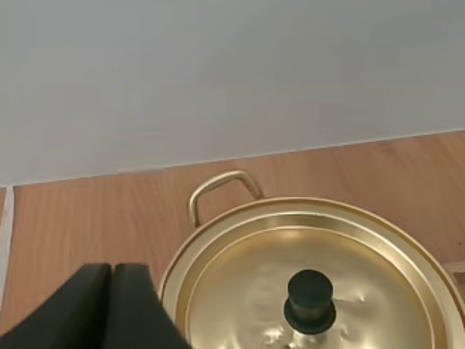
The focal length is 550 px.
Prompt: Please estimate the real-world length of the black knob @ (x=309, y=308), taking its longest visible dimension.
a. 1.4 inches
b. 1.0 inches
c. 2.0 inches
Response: a

